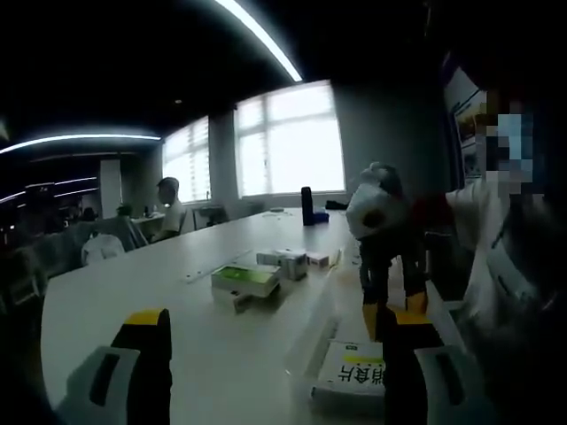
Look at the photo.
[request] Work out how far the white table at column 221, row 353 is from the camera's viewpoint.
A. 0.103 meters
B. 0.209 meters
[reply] B. 0.209 meters
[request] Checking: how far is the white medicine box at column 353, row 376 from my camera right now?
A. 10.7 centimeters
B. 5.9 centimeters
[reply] A. 10.7 centimeters
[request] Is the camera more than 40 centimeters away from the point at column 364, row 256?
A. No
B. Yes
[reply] A. No
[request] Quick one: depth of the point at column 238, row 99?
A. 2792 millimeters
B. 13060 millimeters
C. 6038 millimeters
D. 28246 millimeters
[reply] A. 2792 millimeters
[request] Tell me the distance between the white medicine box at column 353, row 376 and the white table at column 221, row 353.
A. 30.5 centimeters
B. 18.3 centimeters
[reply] B. 18.3 centimeters
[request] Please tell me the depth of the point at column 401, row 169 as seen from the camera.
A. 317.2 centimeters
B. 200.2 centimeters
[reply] B. 200.2 centimeters
